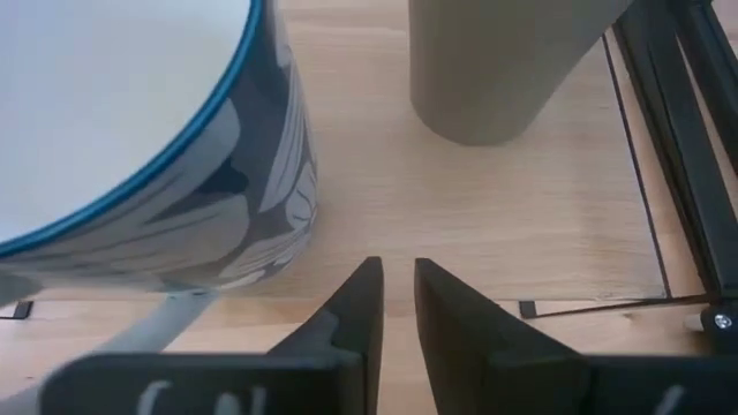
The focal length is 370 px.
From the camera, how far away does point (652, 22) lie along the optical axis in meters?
0.331

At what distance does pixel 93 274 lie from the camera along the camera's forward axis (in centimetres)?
6.5

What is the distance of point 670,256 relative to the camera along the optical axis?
284 mm

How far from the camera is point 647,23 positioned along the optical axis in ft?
1.084

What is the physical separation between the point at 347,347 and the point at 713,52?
1.358 feet

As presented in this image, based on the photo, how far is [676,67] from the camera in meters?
0.318

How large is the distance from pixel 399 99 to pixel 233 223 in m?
0.116

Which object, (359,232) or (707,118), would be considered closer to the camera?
(359,232)

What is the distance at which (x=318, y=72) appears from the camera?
180 millimetres

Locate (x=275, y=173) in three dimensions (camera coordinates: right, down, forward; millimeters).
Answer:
(-21, -7, 82)

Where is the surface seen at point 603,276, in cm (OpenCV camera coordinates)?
(8.9, 2.6, 14.2)

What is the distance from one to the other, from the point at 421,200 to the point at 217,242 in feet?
0.312

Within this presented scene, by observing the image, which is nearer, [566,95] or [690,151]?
[566,95]

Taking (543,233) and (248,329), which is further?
(248,329)

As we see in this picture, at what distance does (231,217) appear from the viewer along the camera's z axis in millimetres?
75

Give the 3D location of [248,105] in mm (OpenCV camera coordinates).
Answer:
(-20, -17, 62)

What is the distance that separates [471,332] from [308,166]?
6.7 cm

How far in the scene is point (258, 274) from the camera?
0.122 m

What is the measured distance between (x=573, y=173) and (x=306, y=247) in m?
0.116

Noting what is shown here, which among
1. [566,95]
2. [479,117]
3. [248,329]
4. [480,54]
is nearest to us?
[480,54]

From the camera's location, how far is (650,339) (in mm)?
266

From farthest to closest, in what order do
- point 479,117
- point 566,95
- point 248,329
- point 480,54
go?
1. point 248,329
2. point 566,95
3. point 479,117
4. point 480,54

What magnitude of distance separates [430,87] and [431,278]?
0.081 m
